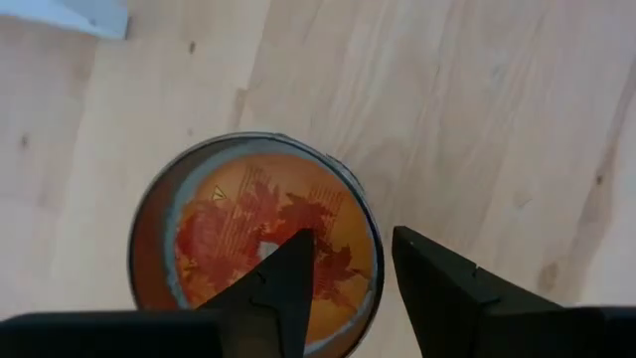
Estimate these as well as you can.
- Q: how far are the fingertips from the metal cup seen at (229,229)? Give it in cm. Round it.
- 4 cm.
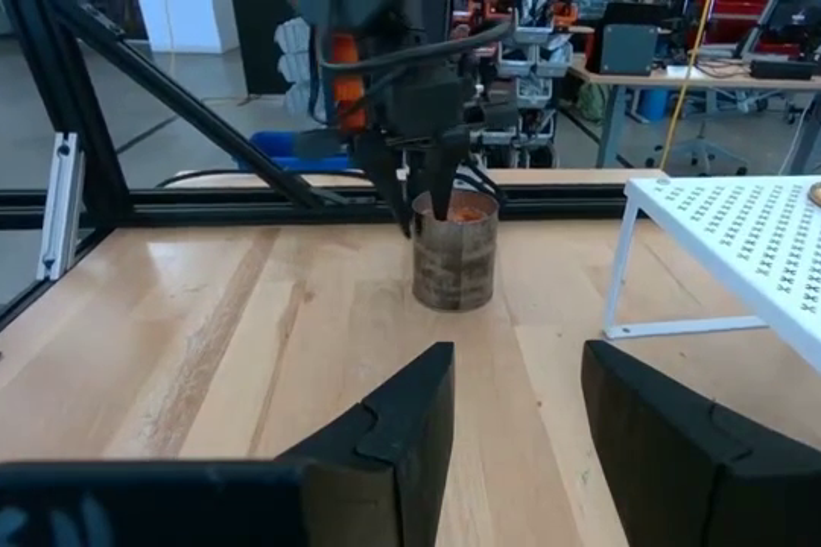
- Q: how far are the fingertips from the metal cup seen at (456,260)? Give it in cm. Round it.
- 31 cm.
